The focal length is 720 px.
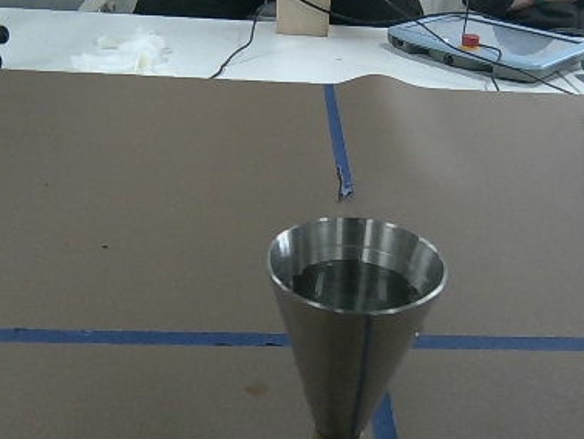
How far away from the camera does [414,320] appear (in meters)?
0.18

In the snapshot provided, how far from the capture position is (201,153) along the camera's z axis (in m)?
0.54

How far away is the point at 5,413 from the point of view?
0.983ft

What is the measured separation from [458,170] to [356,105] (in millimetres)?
148

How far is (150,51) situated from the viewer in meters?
1.07

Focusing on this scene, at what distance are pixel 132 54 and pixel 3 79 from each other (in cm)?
40.0

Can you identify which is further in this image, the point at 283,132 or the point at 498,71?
the point at 498,71

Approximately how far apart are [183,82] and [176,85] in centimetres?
1.1

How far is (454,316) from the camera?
0.37 meters

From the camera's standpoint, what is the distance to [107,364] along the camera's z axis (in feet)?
1.08

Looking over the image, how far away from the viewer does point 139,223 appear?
441mm

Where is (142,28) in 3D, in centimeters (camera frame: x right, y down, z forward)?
(-25.7, -33.0, 125.3)

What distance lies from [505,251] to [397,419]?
16.5 cm

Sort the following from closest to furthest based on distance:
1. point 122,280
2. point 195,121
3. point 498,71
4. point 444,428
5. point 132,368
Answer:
point 444,428 < point 132,368 < point 122,280 < point 195,121 < point 498,71

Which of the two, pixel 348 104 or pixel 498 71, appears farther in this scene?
pixel 498 71

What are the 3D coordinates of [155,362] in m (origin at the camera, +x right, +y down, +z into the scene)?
(-0.061, 0.064, 0.330)

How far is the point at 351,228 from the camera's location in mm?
206

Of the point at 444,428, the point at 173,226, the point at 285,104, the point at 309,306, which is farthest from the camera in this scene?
the point at 285,104

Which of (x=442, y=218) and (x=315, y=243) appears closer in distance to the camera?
(x=315, y=243)

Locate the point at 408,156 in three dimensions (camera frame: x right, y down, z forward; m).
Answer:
(0.090, -0.048, 0.549)

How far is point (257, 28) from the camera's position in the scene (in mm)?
1297

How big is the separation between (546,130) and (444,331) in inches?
12.58

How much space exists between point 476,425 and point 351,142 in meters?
0.31
